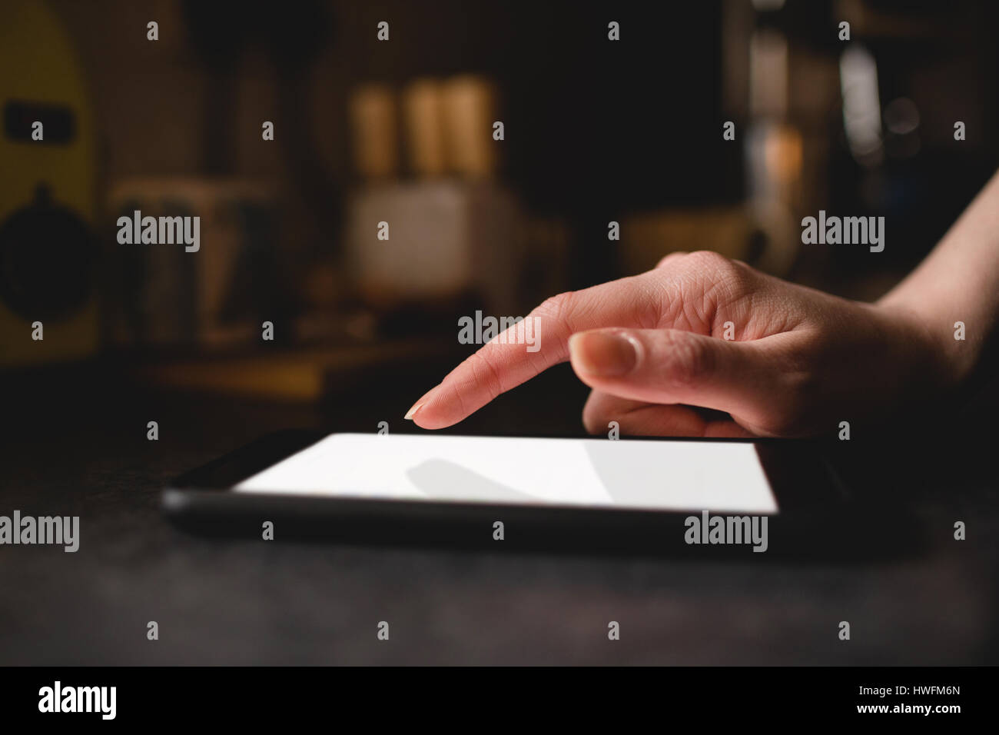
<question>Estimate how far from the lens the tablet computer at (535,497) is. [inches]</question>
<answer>About 12.7 in from the camera.</answer>
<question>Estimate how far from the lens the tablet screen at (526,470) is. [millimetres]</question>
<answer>Its depth is about 345 mm.</answer>
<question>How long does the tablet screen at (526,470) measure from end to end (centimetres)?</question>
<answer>I'd put the tablet screen at (526,470) at 15.0 cm.</answer>
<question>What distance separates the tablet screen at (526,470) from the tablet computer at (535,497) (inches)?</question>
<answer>Best guess: 0.9 in.</answer>
